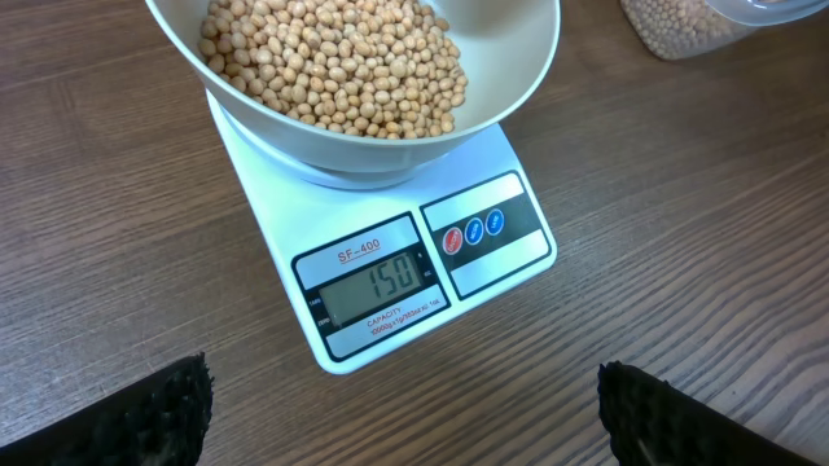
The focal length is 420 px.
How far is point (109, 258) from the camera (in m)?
0.204
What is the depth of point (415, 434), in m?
0.217
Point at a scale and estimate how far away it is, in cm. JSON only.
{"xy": [402, 245], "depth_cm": 22.3}
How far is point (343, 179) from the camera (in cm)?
20.5
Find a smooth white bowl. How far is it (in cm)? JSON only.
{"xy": [505, 30], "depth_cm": 21.1}
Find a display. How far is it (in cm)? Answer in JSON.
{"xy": [386, 280], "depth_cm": 21.8}
